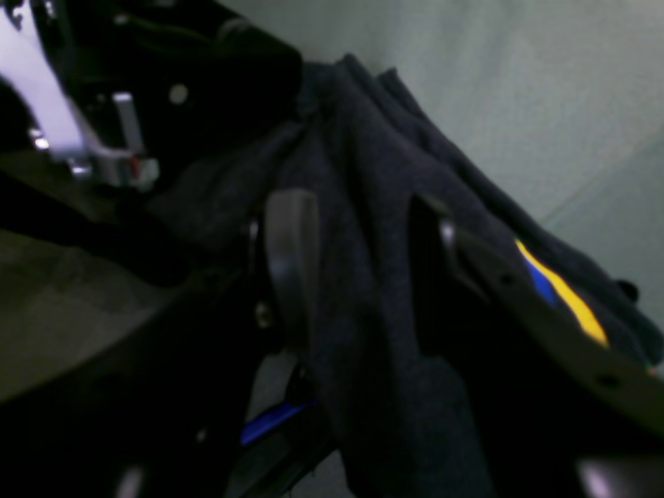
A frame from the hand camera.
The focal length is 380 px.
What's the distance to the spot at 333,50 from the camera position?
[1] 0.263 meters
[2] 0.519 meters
[1] 0.263 meters
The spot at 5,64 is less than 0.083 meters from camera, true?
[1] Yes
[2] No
[2] No
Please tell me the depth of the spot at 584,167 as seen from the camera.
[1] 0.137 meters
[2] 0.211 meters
[2] 0.211 meters
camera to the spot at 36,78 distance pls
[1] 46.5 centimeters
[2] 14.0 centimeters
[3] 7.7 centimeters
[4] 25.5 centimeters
[2] 14.0 centimeters
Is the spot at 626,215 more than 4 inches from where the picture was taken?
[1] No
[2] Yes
[2] Yes
